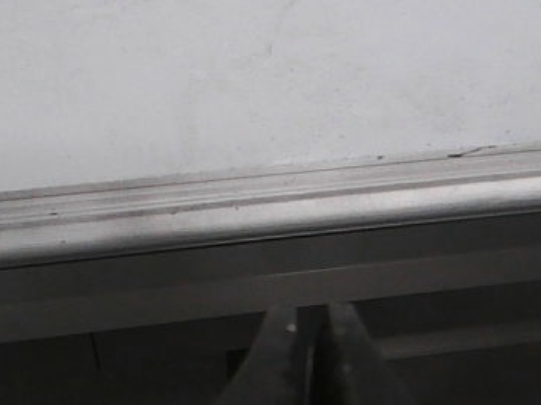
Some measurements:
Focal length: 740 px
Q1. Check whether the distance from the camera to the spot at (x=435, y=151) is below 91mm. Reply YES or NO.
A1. NO.

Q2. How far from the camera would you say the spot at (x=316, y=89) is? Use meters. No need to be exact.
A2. Roughly 0.21m from the viewpoint.

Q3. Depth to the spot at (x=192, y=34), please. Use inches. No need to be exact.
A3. That's 8in.

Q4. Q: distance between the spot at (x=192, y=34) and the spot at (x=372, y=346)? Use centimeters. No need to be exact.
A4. Roughly 13cm in a straight line.

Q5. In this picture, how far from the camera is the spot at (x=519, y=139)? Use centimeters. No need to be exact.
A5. It's 22cm away.

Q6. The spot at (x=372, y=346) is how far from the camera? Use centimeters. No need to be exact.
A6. Depth: 10cm.

